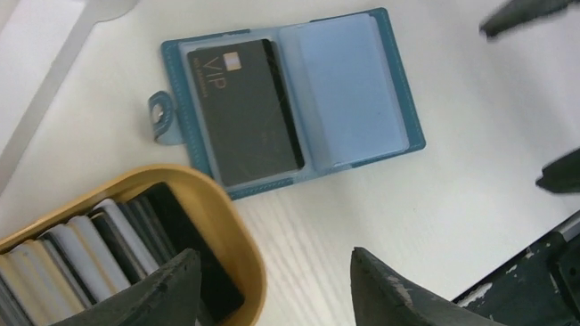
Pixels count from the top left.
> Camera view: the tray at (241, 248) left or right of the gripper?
left
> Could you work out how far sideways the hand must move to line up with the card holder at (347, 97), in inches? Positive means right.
+1.9
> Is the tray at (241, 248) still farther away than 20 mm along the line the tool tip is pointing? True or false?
True.
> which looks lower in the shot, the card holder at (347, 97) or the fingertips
The fingertips.
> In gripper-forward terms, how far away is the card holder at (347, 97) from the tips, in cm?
13.7
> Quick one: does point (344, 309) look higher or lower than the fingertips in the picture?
Lower.
